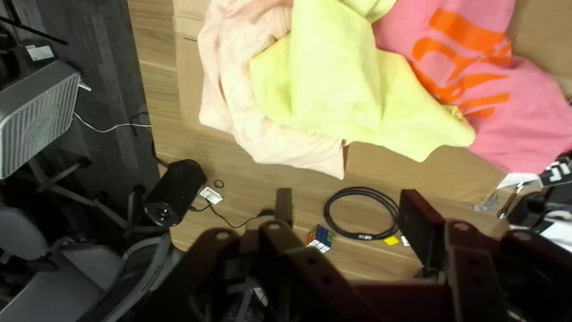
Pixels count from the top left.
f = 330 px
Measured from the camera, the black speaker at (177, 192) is eight hundred eighty-eight millimetres away.
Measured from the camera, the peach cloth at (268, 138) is four hundred two millimetres away.
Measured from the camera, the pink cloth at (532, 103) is three hundred forty-five millimetres away.
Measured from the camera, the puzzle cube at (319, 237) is nine hundred eighty-seven millimetres away.
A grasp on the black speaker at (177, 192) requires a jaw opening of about one hundred eleven millimetres.
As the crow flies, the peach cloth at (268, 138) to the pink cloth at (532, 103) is two hundred eighty-nine millimetres.
